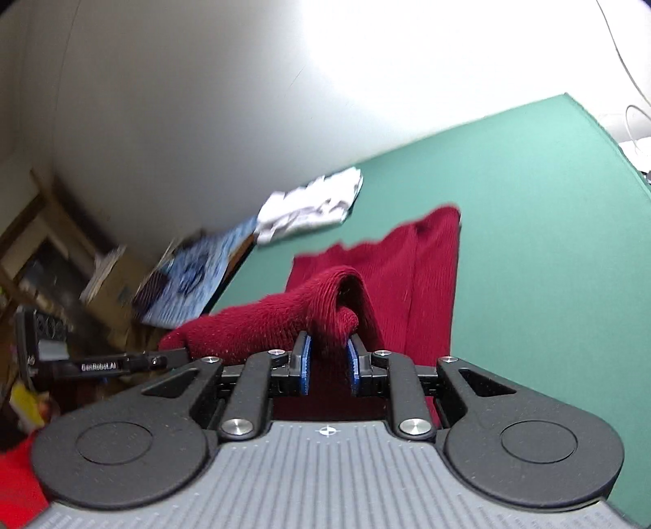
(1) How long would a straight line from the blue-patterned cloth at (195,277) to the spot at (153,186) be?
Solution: 61.5 cm
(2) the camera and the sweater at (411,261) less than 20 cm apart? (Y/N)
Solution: N
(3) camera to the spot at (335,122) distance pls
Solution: 70.7 cm
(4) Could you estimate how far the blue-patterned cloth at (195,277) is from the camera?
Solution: 89.9 cm
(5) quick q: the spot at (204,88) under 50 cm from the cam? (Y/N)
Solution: N
